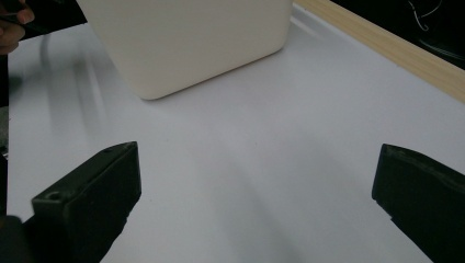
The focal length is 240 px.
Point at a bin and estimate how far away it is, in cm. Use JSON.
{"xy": [186, 44], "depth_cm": 27.1}
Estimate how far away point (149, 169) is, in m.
0.26
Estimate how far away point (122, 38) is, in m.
0.24
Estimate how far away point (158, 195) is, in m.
0.24
